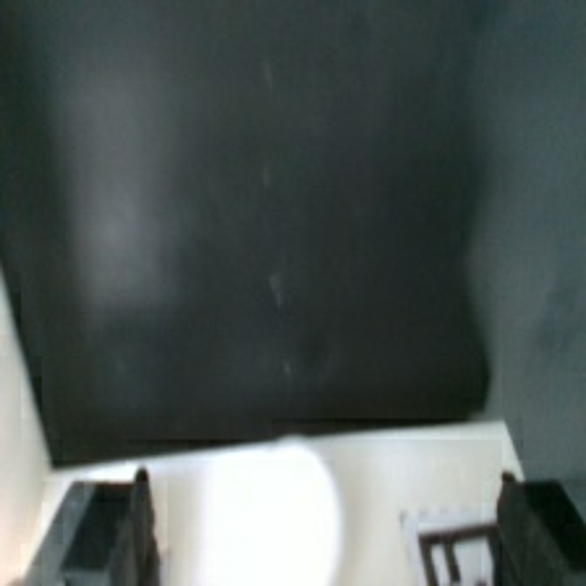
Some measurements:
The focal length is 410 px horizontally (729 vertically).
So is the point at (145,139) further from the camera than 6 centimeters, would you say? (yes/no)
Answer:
Yes.
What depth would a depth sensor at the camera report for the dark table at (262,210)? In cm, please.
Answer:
Around 8.2 centimeters.
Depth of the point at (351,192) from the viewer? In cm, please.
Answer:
Around 8.3 centimeters.
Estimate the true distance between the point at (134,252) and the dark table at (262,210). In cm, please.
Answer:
Around 2.6 centimeters.
